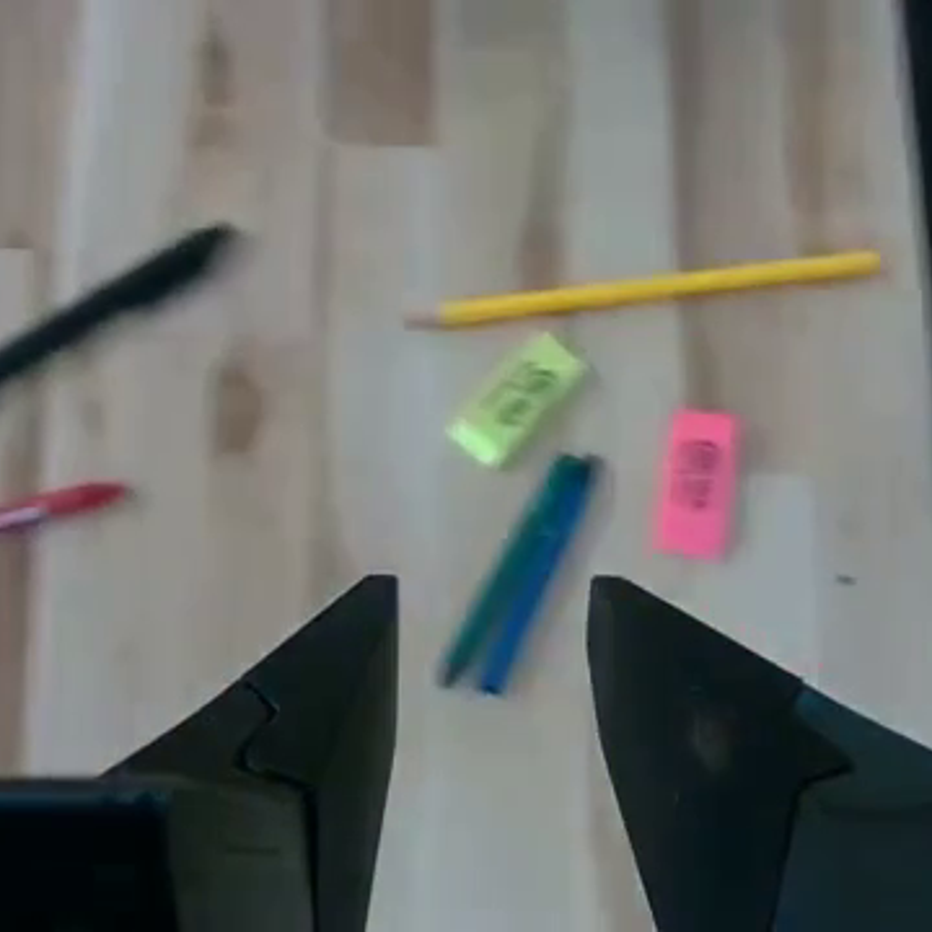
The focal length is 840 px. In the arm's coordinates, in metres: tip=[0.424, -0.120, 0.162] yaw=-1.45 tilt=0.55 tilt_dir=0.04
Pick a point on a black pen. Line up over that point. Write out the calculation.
Black pen: pixel (179, 262)
Spot straight below the gripper: (440, 634)
Offset right in the image ≈ -0.089 m
Offset up in the image ≈ 0.126 m
Image right, in the arm's axes = (cos(yaw), sin(yaw)) = (cos(-1.45), sin(-1.45)) = (0.121, -0.993)
Image up, in the arm's axes = (-sin(yaw), cos(yaw)) = (0.993, 0.121)
Move = offset right × image right + offset up × image up = -0.089 × (0.121, -0.993) + 0.126 × (0.993, 0.121) = (0.114, 0.104) m
New position = tip + move = (0.424, -0.120) + (0.114, 0.104) = (0.538, -0.016) m
Distance to move = √(0.114² + 0.104²) = 0.154 m
Lined up before the move (within 0.02 m)? 0.154 ≥ 0.02, so no
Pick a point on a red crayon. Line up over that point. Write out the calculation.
Red crayon: pixel (89, 495)
Spot straight below the gripper: (440, 634)
Offset right in the image ≈ -0.115 m
Offset up in the image ≈ 0.045 m
Image right, in the arm's axes = (cos(yaw), sin(yaw)) = (cos(-1.45), sin(-1.45)) = (0.121, -0.993)
Image up, in the arm's axes = (-sin(yaw), cos(yaw)) = (0.993, 0.121)
Move = offset right × image right + offset up × image up = -0.115 × (0.121, -0.993) + 0.045 × (0.993, 0.121) = (0.031, 0.120) m
New position = tip + move = (0.424, -0.120) + (0.031, 0.120) = (0.455, 0.000) m
Distance to move = √(0.031² + 0.120²) = 0.124 m
Lined up before the move (within 0.02 m)? 0.124 ≥ 0.02, so no
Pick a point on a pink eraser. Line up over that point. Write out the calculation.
Pink eraser: pixel (697, 467)
Spot straight below the gripper: (440, 634)
Offset right in the image ≈ 0.088 m
Offset up in the image ≈ 0.055 m
Image right, in the arm's axes = (cos(yaw), sin(yaw)) = (cos(-1.45), sin(-1.45)) = (0.121, -0.993)
Image up, in the arm's axes = (-sin(yaw), cos(yaw)) = (0.993, 0.121)
Move = offset right × image right + offset up × image up = 0.088 × (0.121, -0.993) + 0.055 × (0.993, 0.121) = (0.065, -0.081) m
New position = tip + move = (0.424, -0.120) + (0.065, -0.081) = (0.489, -0.201) m
Distance to move = √(0.065² + (-0.081)²) = 0.104 m
Lined up before the move (within 0.02 m)? 0.104 ≥ 0.02, so no
